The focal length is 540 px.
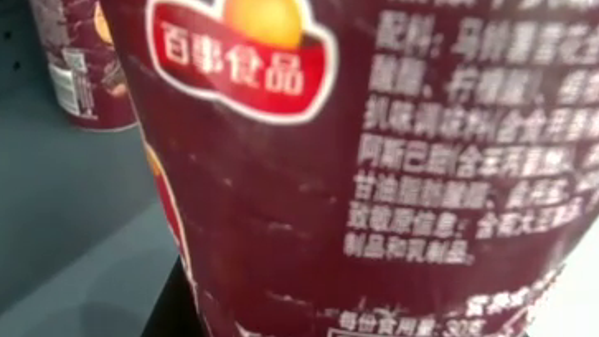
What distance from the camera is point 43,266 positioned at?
275 mm

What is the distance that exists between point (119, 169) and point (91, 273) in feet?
0.270

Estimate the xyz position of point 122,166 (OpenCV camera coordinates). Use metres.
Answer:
(-0.112, -0.001, 0.342)

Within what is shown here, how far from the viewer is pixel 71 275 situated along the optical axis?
275 mm

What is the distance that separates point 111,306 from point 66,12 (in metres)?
0.151

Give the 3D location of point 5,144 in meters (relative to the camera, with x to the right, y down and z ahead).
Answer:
(-0.183, -0.015, 0.333)

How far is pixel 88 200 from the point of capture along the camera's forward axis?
314 millimetres

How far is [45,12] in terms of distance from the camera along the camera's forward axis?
0.930ft

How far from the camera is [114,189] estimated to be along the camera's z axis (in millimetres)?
326

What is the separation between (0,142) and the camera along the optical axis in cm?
33.1

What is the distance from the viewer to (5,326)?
0.807 ft

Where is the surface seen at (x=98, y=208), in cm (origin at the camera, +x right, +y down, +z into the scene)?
(-11.8, 2.4, 31.2)

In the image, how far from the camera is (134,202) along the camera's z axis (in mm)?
321

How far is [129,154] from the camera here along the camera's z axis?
1.152ft
